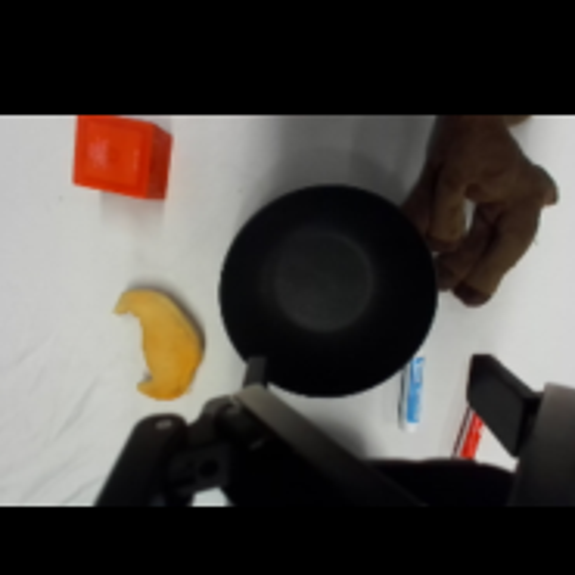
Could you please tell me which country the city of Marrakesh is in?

Morocco

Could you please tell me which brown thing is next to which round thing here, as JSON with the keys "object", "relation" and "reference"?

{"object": "brown shape", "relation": "next to", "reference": "black bowl"}

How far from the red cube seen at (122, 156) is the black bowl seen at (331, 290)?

204mm

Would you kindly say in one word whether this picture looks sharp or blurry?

Blurry

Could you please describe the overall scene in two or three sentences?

Several objects rest on a white surface, seen past the dark jaws of a gripper. A round black bowl sits in the middle, with a red-orange block and a curved yellow item on the left. A brown shape is at the upper right, and small blue-and-white and red items lie toward the lower right.

